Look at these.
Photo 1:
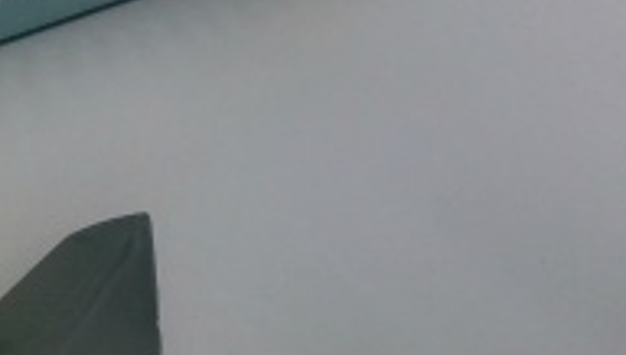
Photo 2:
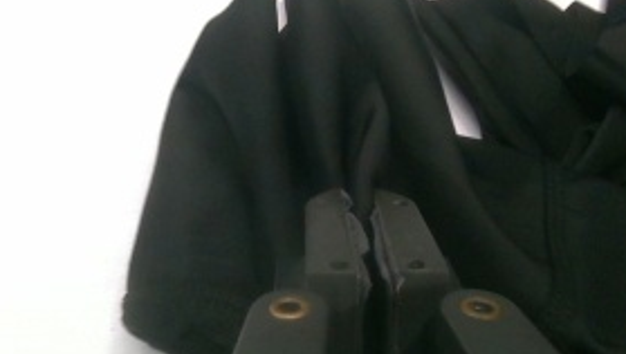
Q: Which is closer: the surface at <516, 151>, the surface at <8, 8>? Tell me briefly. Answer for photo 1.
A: The surface at <516, 151>, I think.
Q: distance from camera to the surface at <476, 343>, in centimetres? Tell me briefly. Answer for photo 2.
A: Somewhere near 6.2 centimetres.
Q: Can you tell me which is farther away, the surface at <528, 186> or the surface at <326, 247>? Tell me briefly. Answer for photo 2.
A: Looks like the surface at <528, 186>.
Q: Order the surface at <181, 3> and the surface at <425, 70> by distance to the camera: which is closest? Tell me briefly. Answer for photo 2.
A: The surface at <425, 70> is closest.
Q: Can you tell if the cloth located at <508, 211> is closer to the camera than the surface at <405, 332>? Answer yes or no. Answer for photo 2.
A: No
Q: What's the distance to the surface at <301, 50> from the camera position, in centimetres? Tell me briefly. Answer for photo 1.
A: Roughly 28.3 centimetres.
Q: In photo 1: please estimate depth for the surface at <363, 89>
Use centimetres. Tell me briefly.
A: Estimated at 26.3 centimetres.
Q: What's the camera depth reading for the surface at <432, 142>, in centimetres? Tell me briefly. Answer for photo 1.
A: About 24.1 centimetres from the camera.
